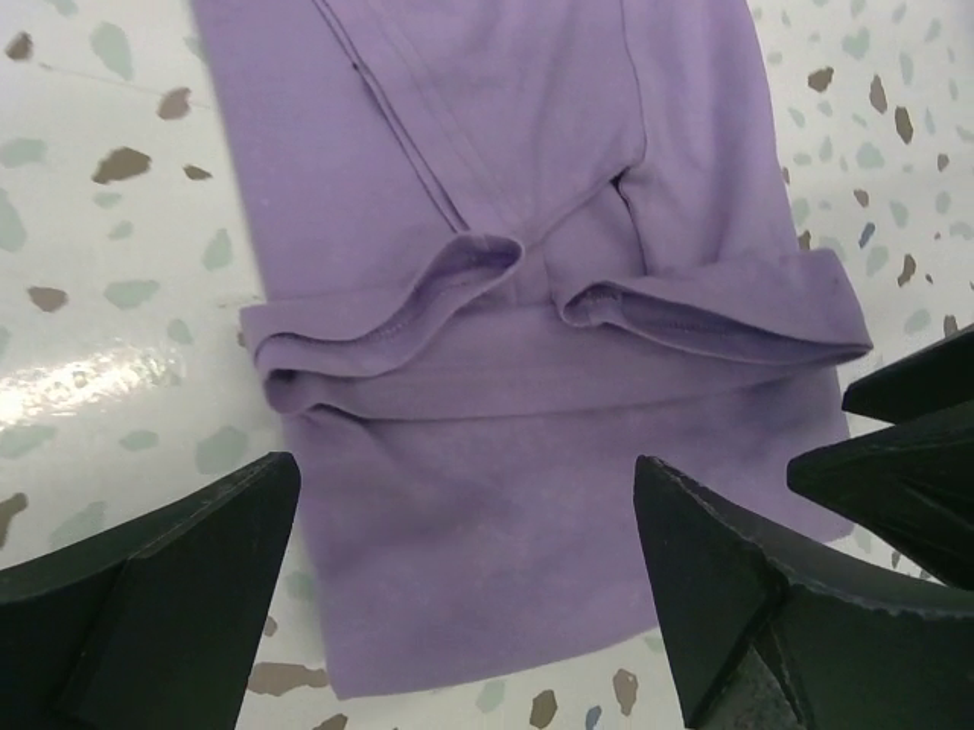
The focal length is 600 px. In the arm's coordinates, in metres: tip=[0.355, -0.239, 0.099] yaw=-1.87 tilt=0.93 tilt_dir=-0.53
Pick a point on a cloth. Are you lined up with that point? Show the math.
Cloth: at (539, 280)
Going straight down, the gripper lands at: (411, 445)
Offset right in the picture ~ 0.054 m
Offset up in the picture ~ 0.067 m
Picture right, in the arm's axes = (cos(yaw), sin(yaw)) = (cos(-1.87), sin(-1.87)) = (-0.295, -0.956)
Picture up, in the arm's axes = (-sin(yaw), cos(yaw)) = (0.956, -0.295)
Move = offset right * picture right + offset up * picture up = 0.054 * (-0.295, -0.956) + 0.067 * (0.956, -0.295) = (0.048, -0.071) m
Target = tip + move = (0.355, -0.239) + (0.048, -0.071) = (0.403, -0.310) m
Length of the move = sqrt(0.048**2 + (-0.071)**2) = 0.086 m
Lined up (within 0.02 m)? 0.086 >= 0.02, so no
